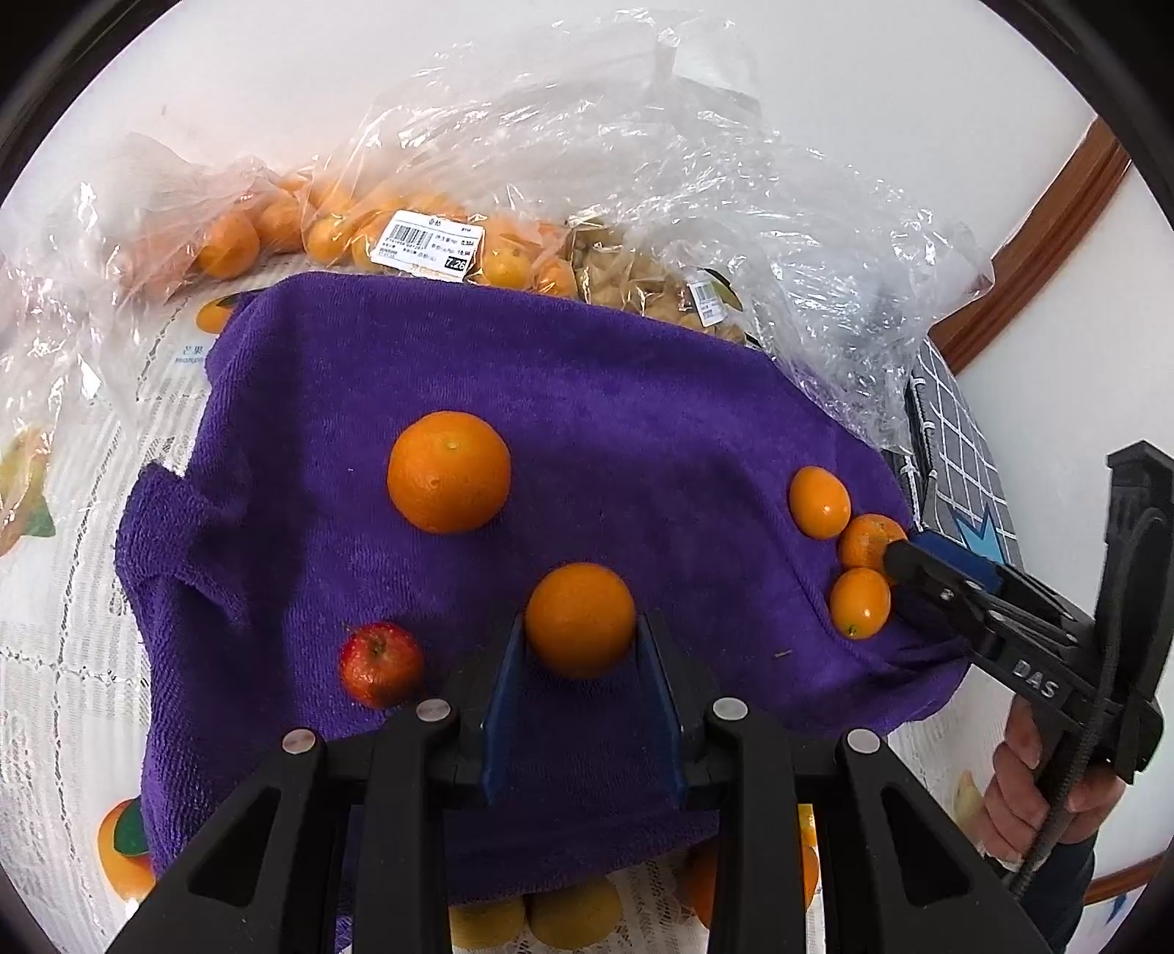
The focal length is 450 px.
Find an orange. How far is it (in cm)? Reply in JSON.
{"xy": [450, 461], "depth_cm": 12.9}
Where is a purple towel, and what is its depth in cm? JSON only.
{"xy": [658, 445], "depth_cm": 20.8}
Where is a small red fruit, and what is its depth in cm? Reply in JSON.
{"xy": [381, 664], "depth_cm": 10.1}
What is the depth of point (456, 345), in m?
0.181
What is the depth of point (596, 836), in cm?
8.6
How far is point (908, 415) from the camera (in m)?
0.304
